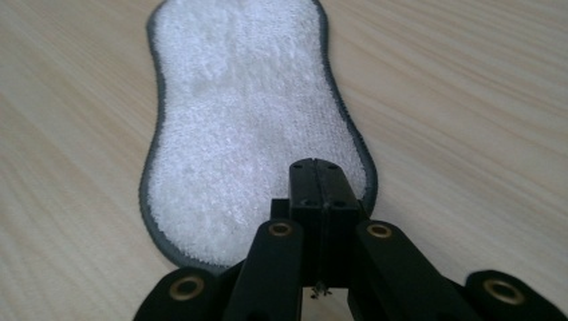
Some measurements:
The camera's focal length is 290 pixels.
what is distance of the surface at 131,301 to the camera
0.118m

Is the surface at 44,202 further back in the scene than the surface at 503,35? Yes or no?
no

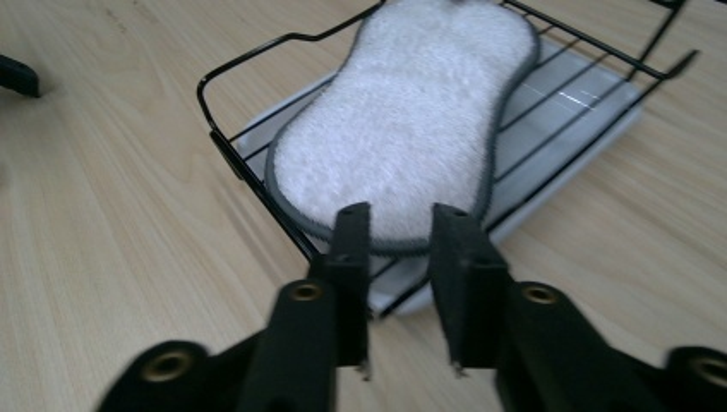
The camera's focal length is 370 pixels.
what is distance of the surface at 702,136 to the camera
0.204m

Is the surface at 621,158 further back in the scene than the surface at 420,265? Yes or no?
yes

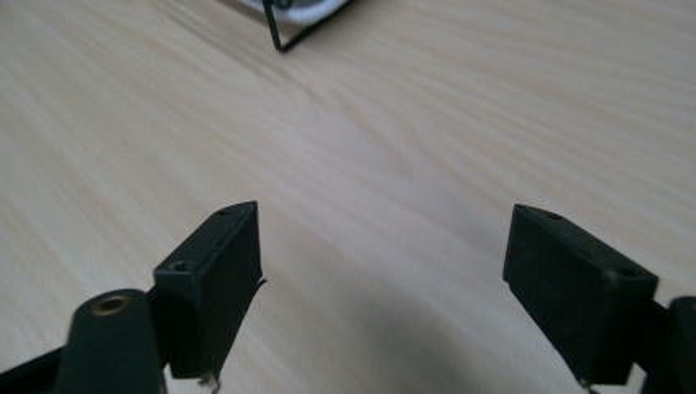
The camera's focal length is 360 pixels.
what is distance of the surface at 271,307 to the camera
0.145m

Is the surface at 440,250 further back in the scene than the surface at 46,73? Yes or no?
no

